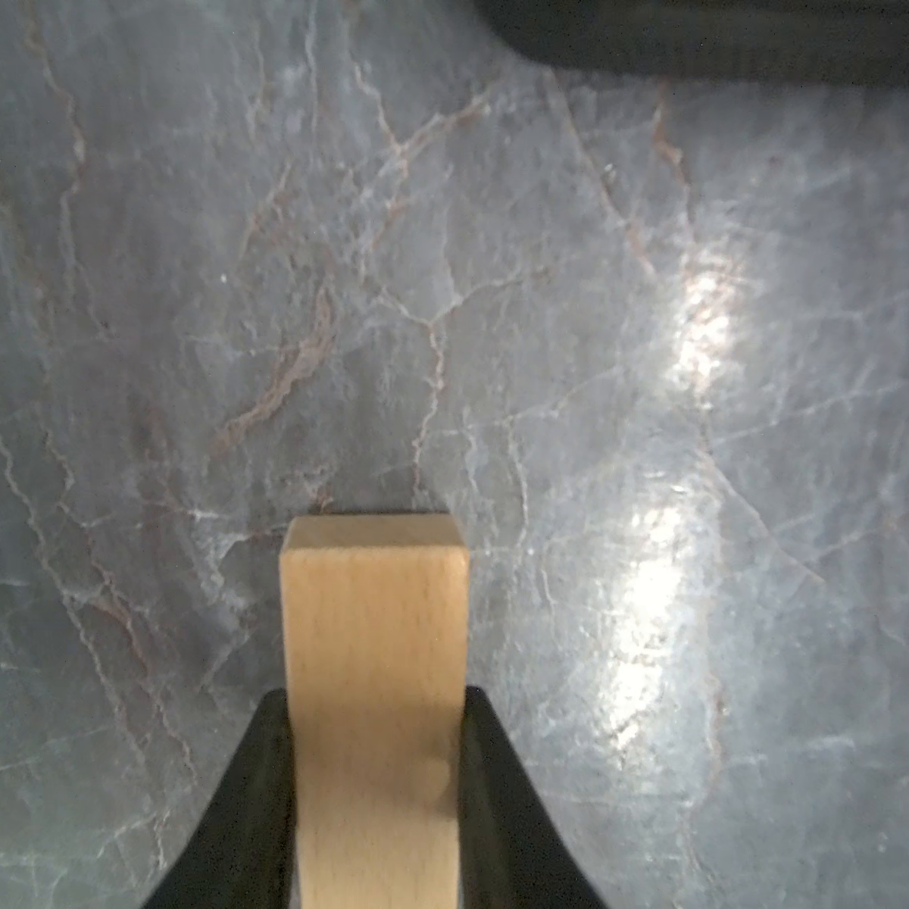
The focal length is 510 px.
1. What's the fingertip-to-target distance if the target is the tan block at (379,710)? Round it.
2 cm.
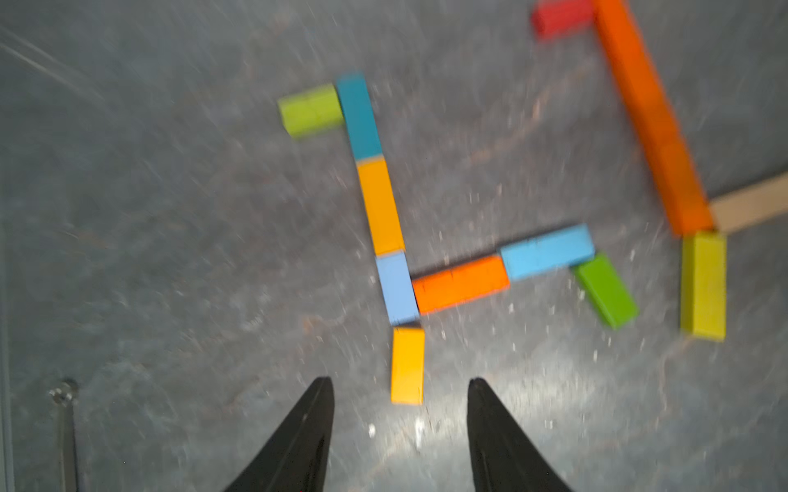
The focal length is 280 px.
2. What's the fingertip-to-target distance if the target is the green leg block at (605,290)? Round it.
25 cm.
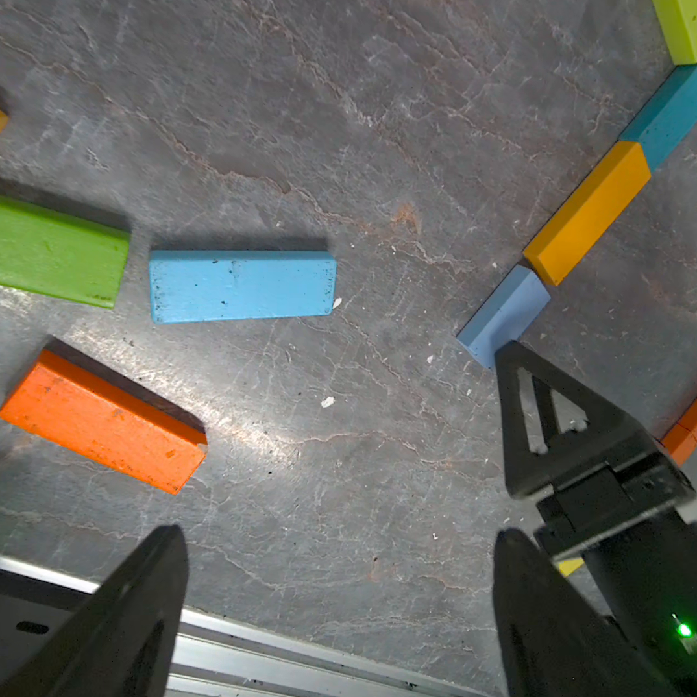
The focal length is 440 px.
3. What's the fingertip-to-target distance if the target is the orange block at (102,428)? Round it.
15 cm.
